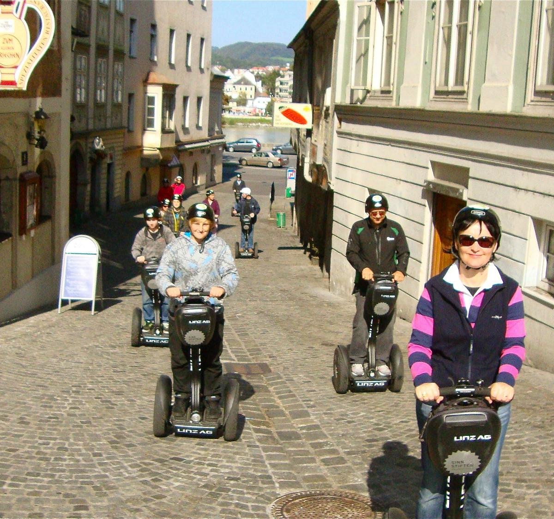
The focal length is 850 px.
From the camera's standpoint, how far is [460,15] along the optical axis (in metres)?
12.5

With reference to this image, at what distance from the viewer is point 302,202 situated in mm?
28844

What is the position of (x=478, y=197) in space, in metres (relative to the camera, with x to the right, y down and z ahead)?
(2.73, -0.84, 11.47)

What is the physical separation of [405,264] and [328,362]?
226 cm

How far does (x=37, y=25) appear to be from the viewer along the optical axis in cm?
1275

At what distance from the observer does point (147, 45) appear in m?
41.2

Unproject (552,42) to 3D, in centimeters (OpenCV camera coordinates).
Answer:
(328, -258, 1007)

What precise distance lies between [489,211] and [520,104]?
6.93 meters

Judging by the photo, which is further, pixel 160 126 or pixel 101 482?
pixel 160 126

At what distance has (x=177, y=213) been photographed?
17.3 metres

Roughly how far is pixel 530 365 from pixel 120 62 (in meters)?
30.8

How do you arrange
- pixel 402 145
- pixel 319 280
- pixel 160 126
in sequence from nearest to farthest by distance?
pixel 402 145 → pixel 319 280 → pixel 160 126

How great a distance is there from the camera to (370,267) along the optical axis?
8.37m

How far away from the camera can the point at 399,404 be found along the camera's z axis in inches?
316

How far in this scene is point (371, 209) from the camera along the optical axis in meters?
8.20

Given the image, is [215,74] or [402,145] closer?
[402,145]

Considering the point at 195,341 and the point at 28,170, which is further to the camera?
the point at 28,170

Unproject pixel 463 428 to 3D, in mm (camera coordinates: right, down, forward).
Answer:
(839, 761, 3805)

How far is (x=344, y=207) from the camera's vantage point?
17.7 m

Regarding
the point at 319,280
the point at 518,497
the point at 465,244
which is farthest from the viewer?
the point at 319,280

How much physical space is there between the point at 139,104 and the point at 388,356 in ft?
112

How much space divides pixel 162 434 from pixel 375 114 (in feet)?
33.3

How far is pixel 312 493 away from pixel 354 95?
1259 cm
